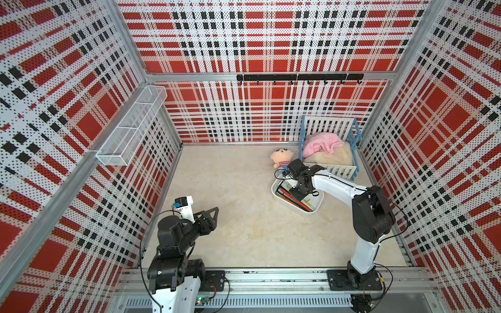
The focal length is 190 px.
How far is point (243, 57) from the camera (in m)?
0.861
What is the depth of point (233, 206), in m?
0.967
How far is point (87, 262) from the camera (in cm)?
61.8
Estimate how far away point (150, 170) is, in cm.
98.2
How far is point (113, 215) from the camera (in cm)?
73.1
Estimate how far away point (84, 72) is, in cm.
61.3
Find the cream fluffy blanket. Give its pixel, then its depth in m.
(314, 144), 1.021 m
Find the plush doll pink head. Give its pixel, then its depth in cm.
(282, 155), 106.7 cm
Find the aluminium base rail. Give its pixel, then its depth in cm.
(226, 291), 72.3 cm
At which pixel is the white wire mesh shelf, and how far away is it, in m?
(118, 149), 0.695 m
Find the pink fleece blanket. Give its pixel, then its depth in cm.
(314, 142), 100.9 cm
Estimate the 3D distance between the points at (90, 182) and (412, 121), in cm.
128.2
